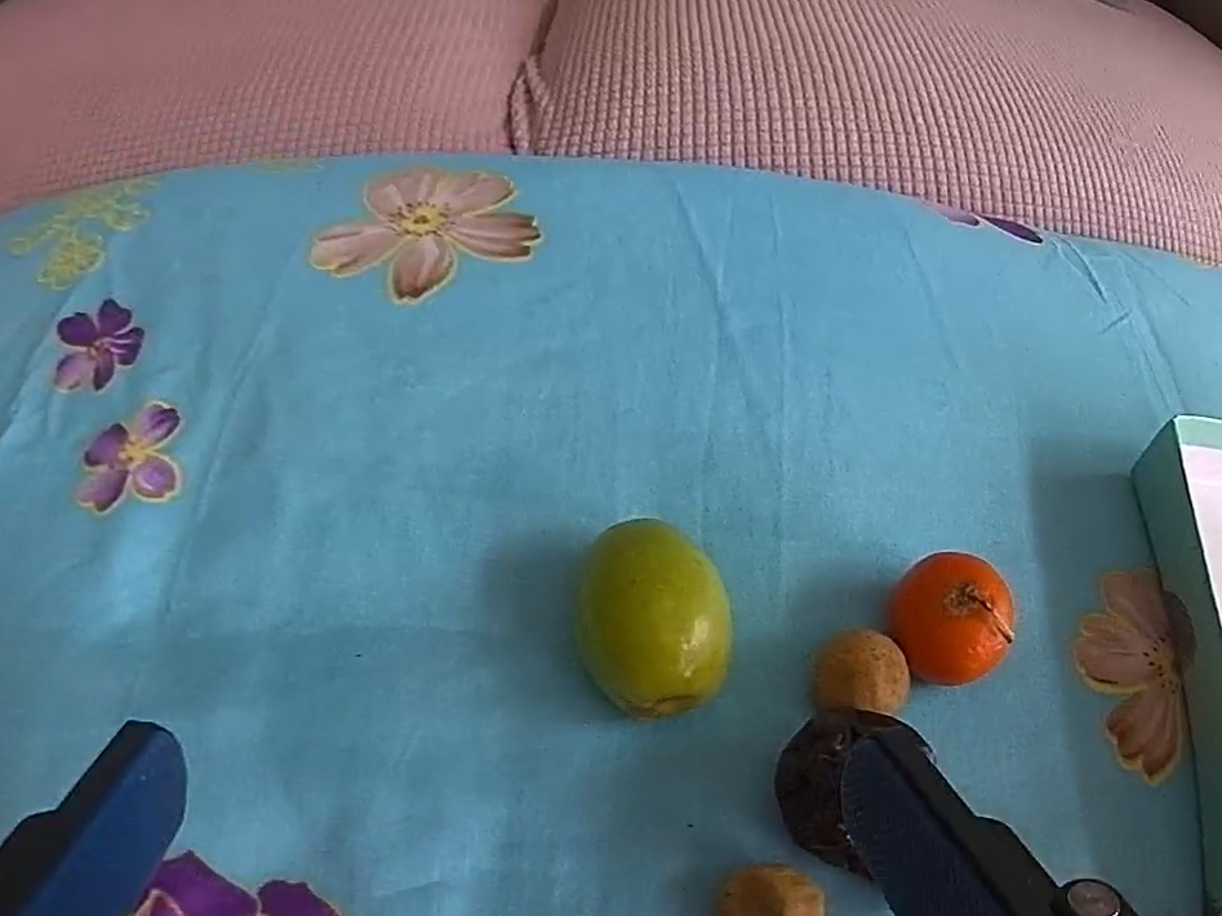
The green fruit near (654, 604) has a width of 3.7 cm.
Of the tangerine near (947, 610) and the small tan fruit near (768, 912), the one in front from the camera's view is the small tan fruit.
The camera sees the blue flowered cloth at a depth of 24.2 cm.
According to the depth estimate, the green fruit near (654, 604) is 18.1 cm from the camera.
